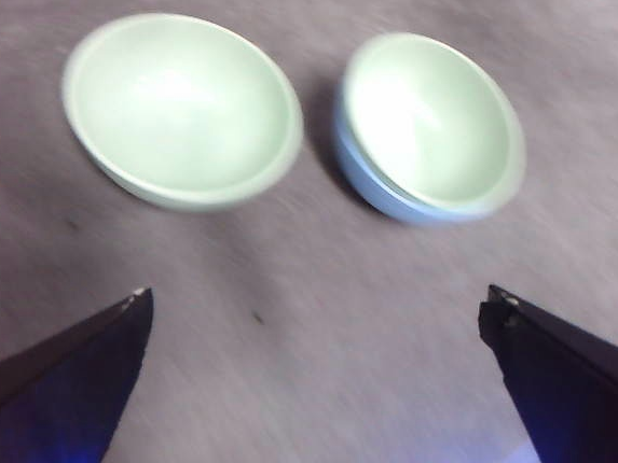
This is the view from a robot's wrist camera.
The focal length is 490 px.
Prompt: Measure the gap from the fingertips to the green bowl near [186, 113].
Response: 263 millimeters.

